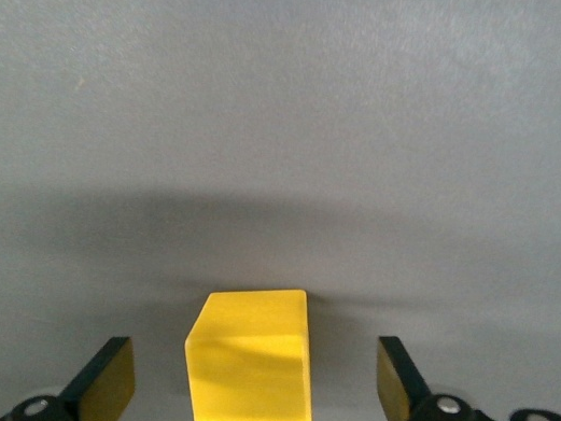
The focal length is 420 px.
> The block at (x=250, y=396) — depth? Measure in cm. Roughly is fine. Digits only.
17
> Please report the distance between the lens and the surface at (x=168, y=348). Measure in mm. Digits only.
221
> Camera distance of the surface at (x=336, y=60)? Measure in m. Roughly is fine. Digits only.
0.19
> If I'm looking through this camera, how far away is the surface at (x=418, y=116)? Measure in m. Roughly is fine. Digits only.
0.19
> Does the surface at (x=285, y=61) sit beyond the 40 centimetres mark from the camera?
no
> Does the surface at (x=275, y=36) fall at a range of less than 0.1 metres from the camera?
no
